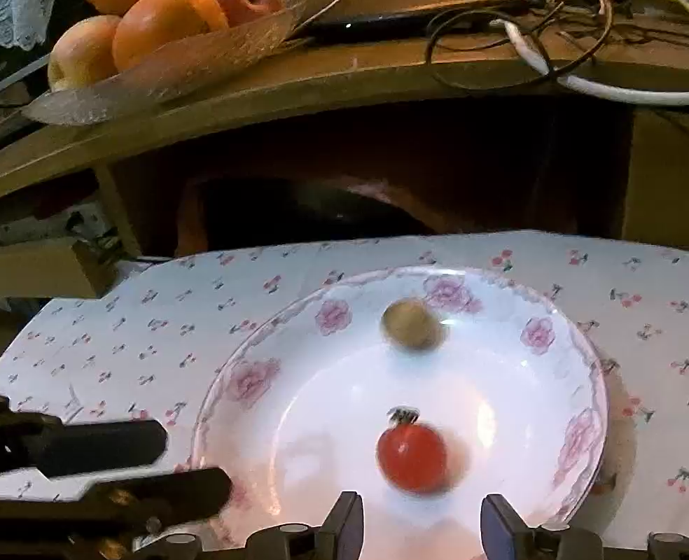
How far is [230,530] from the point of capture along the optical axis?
0.183 metres

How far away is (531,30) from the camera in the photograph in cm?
27.6

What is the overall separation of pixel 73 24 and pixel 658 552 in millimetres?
735

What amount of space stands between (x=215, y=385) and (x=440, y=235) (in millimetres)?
183

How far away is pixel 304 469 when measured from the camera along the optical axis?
224 mm

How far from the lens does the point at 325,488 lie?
0.214 metres

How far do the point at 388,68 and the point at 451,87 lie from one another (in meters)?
0.039

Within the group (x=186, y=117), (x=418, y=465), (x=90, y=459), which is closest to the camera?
(x=90, y=459)

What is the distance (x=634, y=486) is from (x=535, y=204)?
27.1cm

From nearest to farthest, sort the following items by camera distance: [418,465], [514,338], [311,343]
[418,465]
[514,338]
[311,343]

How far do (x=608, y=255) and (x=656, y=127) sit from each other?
8.7cm

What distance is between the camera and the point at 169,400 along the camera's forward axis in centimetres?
29.5

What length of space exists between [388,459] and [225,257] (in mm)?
256

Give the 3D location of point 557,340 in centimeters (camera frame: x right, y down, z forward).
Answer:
(9.5, 2.5, 21.8)

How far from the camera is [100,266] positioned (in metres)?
0.424

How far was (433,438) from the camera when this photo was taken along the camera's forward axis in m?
0.195

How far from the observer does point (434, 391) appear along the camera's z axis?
0.786 feet

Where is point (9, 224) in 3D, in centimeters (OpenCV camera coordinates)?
(-37.9, -8.1, 49.8)

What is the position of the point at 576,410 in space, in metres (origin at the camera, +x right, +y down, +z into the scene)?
(0.093, 0.051, 0.188)

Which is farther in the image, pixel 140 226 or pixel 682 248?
pixel 140 226

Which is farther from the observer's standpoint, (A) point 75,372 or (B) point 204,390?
(A) point 75,372

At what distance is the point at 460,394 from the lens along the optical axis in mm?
234
